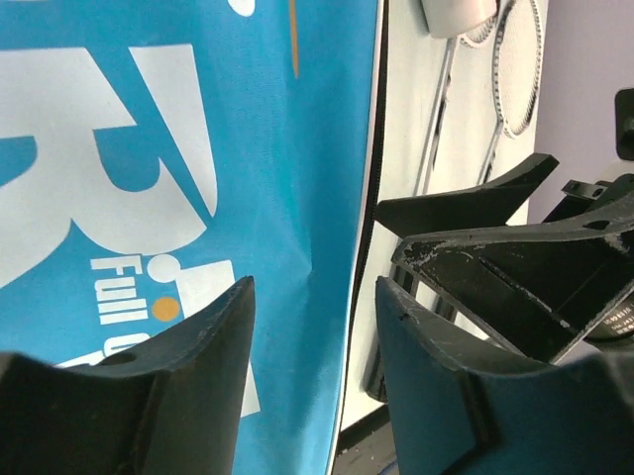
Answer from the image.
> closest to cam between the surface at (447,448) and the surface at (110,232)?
surface at (447,448)
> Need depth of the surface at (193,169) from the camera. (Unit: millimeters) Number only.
183
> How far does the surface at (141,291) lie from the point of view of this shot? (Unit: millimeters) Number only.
172
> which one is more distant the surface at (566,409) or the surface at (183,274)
surface at (183,274)
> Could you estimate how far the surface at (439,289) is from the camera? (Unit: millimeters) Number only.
176
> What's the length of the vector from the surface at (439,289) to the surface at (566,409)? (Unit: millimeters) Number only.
137
